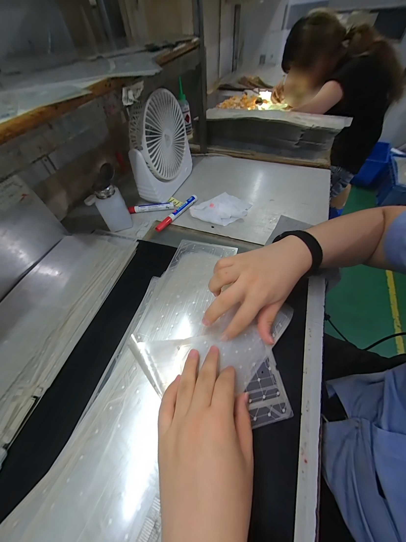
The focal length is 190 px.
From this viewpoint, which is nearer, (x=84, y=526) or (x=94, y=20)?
(x=84, y=526)

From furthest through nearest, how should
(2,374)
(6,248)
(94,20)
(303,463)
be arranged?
(94,20) → (6,248) → (2,374) → (303,463)

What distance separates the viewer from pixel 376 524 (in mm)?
255

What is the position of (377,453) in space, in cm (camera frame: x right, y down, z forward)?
(23.6, 24.6, 25.6)

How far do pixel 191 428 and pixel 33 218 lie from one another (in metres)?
0.44

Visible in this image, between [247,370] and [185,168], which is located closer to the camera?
[247,370]

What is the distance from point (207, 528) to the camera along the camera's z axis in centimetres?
13.4

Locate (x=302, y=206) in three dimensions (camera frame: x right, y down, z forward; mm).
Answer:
(246, -159, 467)

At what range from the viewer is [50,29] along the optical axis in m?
0.39

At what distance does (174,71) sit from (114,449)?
0.60 metres

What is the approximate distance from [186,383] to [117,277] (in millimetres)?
243

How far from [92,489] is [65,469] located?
1.42 inches

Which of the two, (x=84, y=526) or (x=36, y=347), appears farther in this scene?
(x=36, y=347)

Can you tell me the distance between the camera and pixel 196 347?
255 millimetres

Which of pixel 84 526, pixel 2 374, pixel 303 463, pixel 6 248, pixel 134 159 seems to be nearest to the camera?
pixel 84 526

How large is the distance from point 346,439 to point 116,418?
367mm

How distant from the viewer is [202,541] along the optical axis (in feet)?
0.43

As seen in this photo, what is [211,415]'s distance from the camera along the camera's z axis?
17.3 cm

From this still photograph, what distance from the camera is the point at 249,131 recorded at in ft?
2.00

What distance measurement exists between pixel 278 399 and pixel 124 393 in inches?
7.40

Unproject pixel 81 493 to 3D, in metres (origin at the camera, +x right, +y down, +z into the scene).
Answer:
(-0.117, 0.214, 0.183)

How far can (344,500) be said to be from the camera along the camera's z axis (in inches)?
11.50

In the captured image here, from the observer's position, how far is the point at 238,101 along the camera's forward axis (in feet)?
3.28
